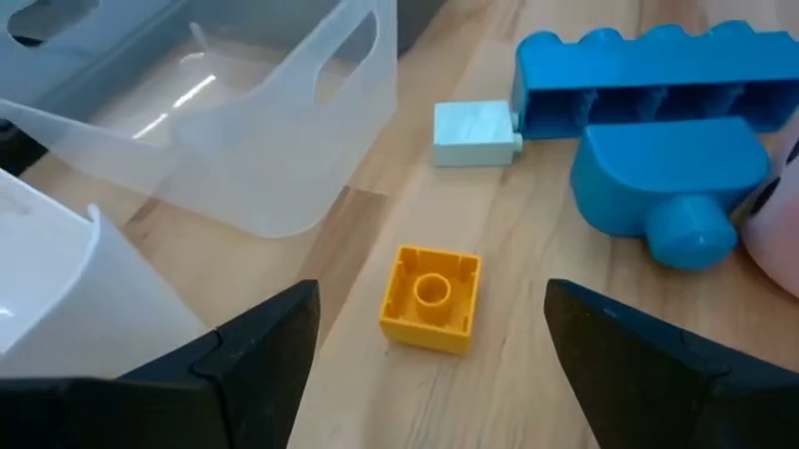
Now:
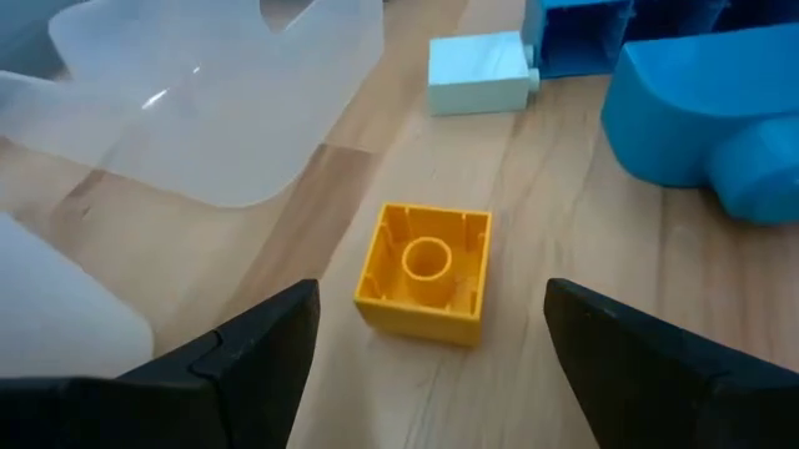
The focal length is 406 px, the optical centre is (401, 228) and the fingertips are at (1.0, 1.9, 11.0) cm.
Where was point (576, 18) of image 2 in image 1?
[551, 96]
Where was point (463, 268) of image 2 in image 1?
[458, 298]
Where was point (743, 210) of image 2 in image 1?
[665, 259]
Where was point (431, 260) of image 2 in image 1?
[435, 290]
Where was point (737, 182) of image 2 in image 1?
[662, 238]
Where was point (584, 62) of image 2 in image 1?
[558, 130]
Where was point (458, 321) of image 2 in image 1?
[454, 337]
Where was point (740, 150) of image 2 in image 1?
[666, 214]
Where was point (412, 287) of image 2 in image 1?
[421, 311]
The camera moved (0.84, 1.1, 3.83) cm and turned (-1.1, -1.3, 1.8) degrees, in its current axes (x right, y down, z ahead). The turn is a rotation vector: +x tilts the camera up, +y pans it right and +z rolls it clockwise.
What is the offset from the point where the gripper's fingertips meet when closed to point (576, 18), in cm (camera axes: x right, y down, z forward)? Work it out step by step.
Same point in image 1: (551, 96)
Lens distortion: small
With the camera's turn undone = (551, 96) rotated by (1.1, 1.3, -1.8) degrees = (558, 81)
Shift in y = 81 - 18 = 63 px
Pixels from centre = 81 - 228 = -147 px
Depth = (focal length * move down - pixels from centre * move ahead) / shift = (406 * 1.1 - (-147) * 3.83) / 63 = (446.6 - (-563.01)) / 63 = 1009.61 / 63 = 16.0 cm
Right of the camera ≈ 7.0 cm
Down from the camera ≈ -8.4 cm
From the fingertips = (right, down, depth) - fingertips = (7.0, -8.4, 16.0) - (1.0, 1.9, 11.0) = (6.0, -10.3, 5.0) cm
If I closed now, would that point be between the fingertips? no
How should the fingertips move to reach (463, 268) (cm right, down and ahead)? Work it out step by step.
Same point in image 1: (458, 298)
Lens distortion: small, but there's too little parallax to triangulate reliably
Estimated depth ≈ 11.4 cm
Right of the camera = (x - centre x) * depth / focal length = (463 - 401) * 11.4 / 406 = 1.7 cm
Down from the camera = (y - centre y) * depth / focal length = (268 - 228) * 11.4 / 406 = 1.1 cm
From the fingertips = (right, down, depth) - fingertips = (1.7, 1.1, 11.4) - (1.0, 1.9, 11.0) = (0.7, -0.8, 0.4) cm
If I closed now, would that point be between the fingertips? maybe
